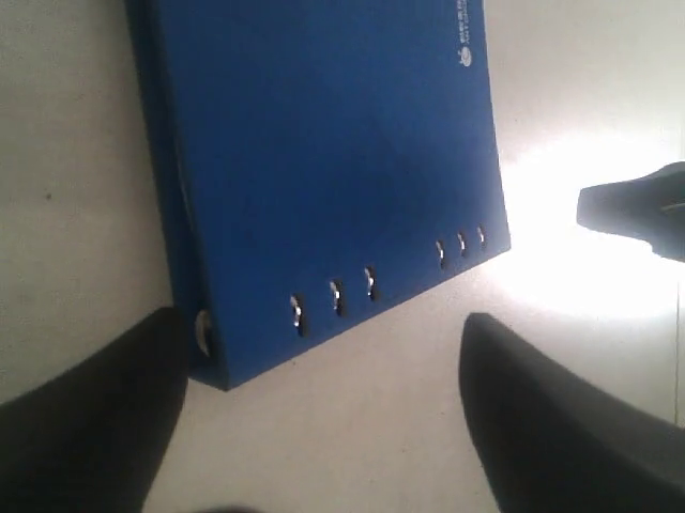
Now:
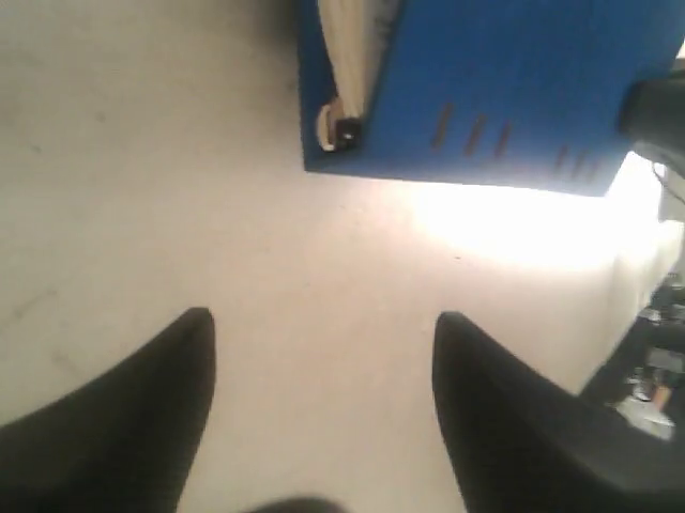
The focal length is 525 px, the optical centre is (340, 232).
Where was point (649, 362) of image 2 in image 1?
out of view
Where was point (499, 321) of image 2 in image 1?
hidden
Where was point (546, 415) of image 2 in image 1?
on the gripper
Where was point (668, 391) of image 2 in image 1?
out of view
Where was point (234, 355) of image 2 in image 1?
[207, 441]
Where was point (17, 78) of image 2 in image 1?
out of view
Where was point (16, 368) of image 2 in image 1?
out of view
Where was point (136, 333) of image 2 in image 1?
hidden
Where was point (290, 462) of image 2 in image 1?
out of view
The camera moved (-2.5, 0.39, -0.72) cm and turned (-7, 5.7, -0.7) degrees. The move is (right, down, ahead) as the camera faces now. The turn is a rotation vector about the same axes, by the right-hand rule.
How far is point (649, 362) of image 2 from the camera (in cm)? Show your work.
Match in image 1: out of view, so can't triangulate
Depth by eye ≈ 106.8 cm
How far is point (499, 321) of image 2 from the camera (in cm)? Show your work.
Match in image 1: hidden, so can't triangulate
Depth by eye ≈ 39.5 cm
